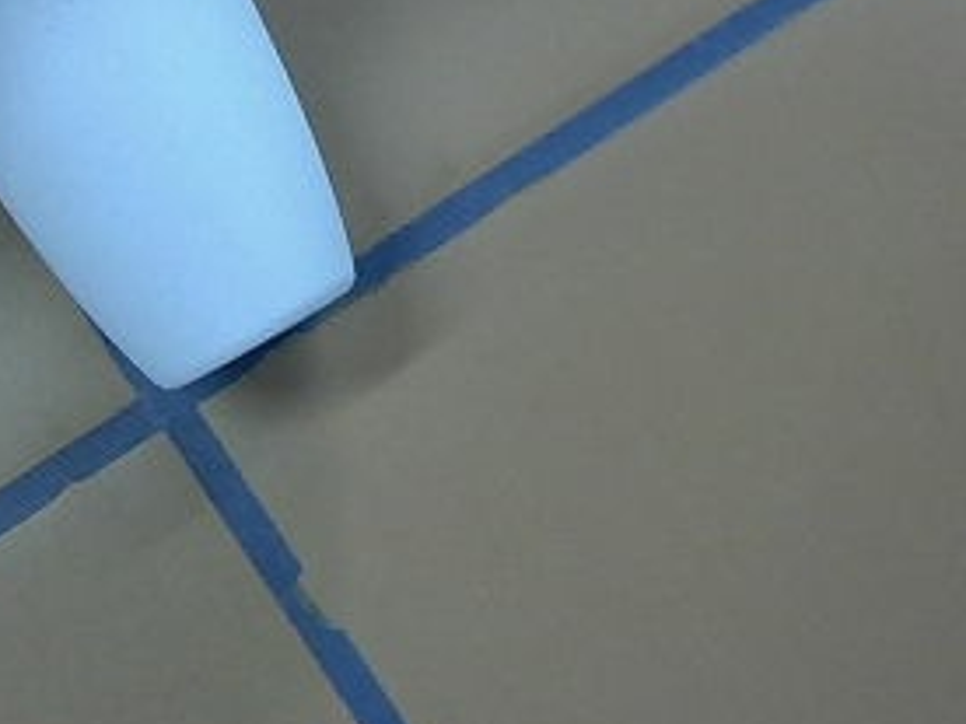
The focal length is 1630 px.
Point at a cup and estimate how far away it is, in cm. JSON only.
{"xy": [89, 47], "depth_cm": 34.8}
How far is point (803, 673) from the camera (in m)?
0.41
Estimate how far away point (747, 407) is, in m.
0.42
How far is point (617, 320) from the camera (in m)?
0.42
